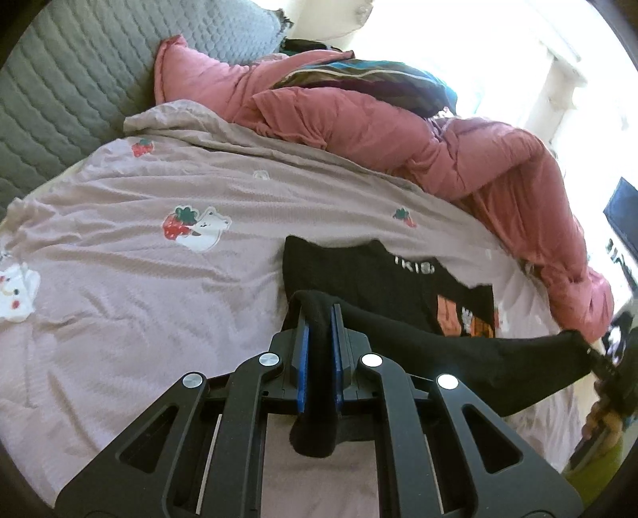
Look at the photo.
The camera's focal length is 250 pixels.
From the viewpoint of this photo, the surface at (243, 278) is 27.2 cm away.
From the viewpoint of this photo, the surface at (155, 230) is 26.8 cm away.
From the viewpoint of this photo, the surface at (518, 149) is 42.3 cm away.
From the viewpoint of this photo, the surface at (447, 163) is 53.9 cm away.
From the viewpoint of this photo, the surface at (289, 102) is 46.4 cm away.
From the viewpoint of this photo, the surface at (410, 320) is 30.2 cm away.
